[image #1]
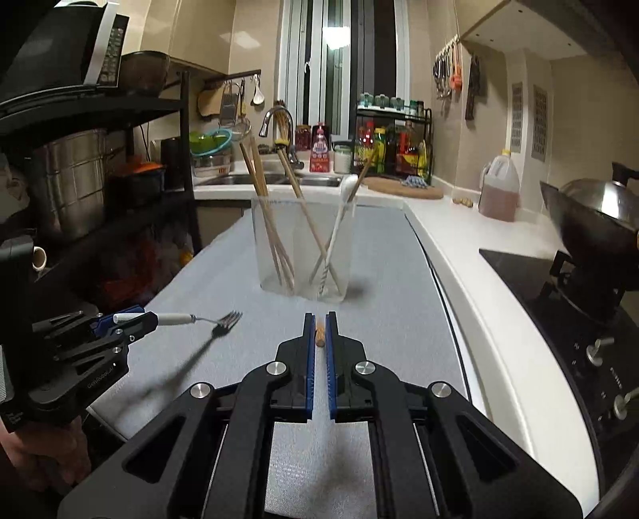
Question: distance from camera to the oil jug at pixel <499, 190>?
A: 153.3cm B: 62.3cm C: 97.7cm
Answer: B

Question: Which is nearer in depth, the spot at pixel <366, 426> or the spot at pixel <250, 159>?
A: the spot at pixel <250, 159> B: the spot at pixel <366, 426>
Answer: B

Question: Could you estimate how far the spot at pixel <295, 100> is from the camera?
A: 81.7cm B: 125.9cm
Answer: B

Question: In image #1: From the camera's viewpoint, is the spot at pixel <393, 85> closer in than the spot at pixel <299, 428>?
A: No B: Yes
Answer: A

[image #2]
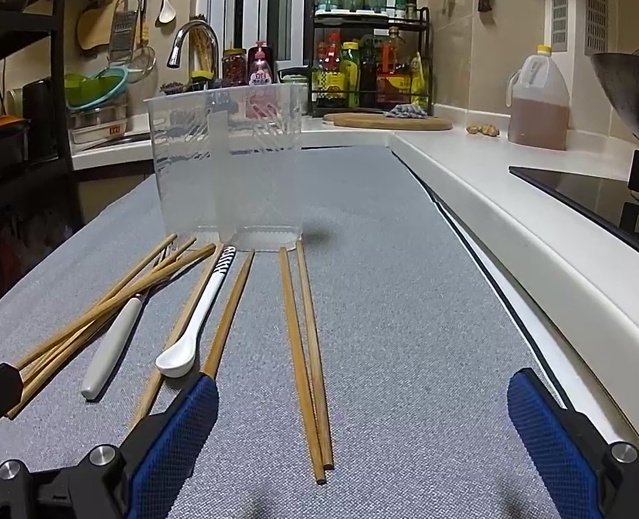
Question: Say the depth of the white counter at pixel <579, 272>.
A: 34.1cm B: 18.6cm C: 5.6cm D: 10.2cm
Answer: B

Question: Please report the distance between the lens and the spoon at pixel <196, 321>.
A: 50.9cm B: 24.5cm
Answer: B

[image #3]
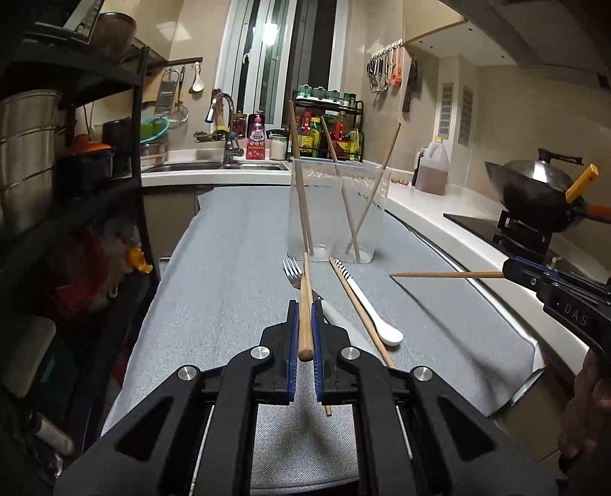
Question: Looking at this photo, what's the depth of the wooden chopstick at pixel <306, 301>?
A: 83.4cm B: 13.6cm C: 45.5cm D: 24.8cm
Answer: B

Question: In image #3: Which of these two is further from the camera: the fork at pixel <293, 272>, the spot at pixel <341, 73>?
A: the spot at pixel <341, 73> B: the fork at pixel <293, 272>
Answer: A

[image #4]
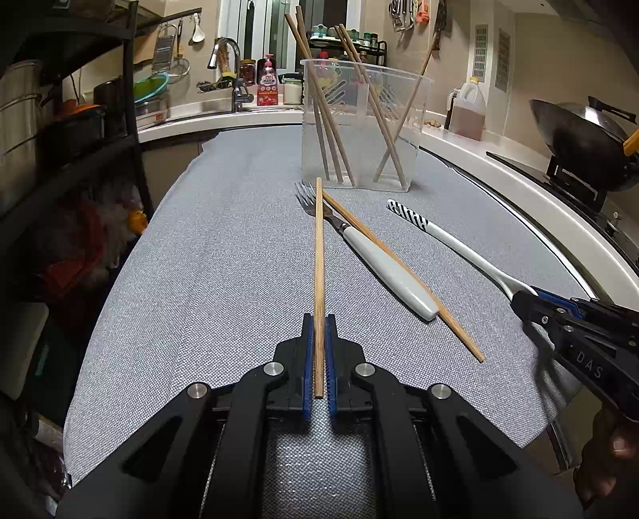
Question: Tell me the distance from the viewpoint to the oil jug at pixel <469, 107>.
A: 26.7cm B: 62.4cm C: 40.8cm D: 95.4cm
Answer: B

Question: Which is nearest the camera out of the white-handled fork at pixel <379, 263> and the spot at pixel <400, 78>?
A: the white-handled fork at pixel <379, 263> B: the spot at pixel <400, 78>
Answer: A

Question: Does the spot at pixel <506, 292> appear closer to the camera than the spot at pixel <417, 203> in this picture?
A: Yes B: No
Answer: A

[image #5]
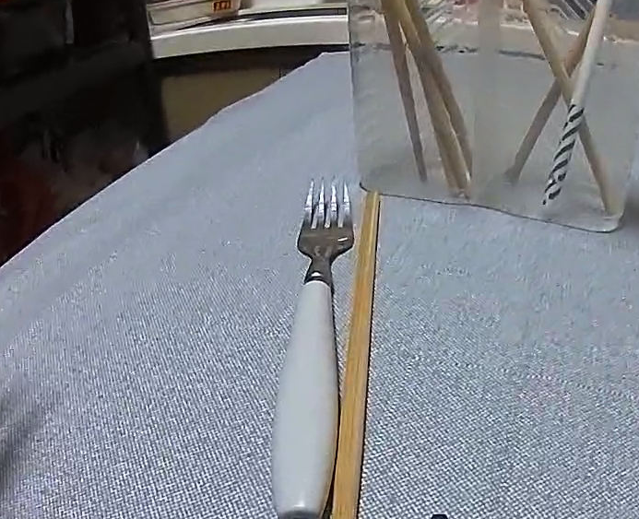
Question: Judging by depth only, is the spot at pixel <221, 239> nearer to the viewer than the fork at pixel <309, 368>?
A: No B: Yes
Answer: A

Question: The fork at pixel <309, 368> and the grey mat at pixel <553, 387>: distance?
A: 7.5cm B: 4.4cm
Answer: A

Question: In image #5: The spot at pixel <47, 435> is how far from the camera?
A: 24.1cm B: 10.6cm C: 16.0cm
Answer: C

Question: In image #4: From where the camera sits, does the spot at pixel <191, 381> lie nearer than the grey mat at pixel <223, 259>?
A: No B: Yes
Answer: B

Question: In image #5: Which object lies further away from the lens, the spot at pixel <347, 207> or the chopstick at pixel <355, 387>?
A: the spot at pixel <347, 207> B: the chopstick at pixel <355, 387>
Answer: A

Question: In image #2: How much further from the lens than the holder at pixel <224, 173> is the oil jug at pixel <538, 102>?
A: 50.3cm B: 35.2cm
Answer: B

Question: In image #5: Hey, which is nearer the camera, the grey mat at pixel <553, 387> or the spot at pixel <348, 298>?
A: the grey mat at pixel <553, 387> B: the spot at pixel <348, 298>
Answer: A

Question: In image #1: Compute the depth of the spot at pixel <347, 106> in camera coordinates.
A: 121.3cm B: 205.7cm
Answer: A

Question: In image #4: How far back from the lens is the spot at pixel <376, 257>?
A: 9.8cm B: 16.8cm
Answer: B

